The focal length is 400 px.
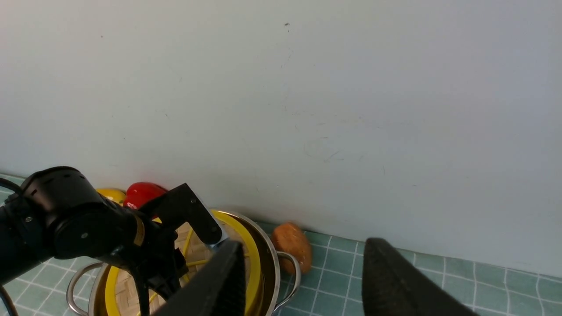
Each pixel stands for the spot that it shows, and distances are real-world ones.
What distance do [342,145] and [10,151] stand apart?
698 mm

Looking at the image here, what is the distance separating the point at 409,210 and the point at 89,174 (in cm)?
60.8

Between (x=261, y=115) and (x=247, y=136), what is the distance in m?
0.052

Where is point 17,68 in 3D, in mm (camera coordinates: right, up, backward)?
(-413, 148, -607)

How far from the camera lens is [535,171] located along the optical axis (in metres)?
0.490

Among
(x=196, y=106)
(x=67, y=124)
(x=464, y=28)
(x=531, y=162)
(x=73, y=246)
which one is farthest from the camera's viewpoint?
(x=67, y=124)

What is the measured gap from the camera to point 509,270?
654 mm

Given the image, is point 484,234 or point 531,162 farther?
point 484,234

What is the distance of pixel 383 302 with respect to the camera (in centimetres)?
9.6

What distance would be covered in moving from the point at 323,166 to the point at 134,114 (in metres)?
0.299

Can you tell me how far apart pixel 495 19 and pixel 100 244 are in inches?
16.07

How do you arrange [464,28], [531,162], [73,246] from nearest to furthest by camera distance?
[73,246] < [464,28] < [531,162]

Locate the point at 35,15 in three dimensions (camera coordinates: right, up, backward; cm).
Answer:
(-33.0, 19.5, -51.7)

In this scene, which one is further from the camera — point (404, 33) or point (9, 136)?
point (9, 136)

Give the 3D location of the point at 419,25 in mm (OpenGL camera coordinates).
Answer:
(128, 137, -393)

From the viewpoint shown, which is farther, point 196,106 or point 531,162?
point 196,106

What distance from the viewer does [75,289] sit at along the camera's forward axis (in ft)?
2.231

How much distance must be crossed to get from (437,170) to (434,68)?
6.41 inches

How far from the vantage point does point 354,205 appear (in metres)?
0.641

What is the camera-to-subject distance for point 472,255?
65.5 cm

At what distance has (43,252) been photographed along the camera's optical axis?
0.325 meters

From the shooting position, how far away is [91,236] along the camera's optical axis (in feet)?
1.111

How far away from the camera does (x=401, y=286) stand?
87 millimetres
